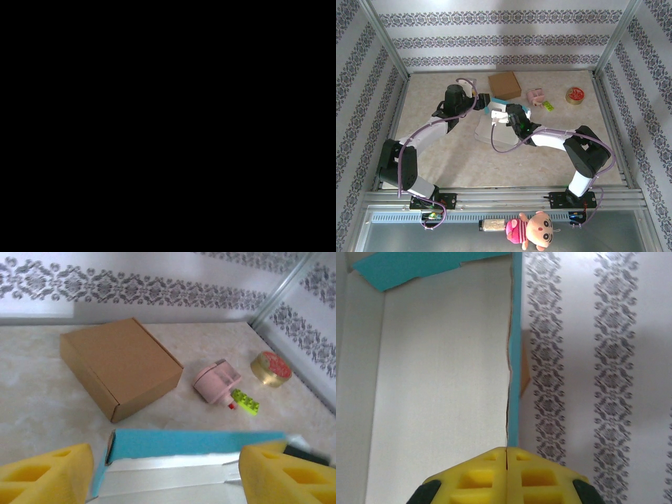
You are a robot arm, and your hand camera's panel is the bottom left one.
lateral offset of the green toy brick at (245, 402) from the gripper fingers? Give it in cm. right 17.3 centimeters
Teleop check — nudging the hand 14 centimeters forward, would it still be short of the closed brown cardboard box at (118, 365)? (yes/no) yes
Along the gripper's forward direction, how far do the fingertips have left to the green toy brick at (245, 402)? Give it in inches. about 12.2 inches
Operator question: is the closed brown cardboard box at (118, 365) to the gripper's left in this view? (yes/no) yes
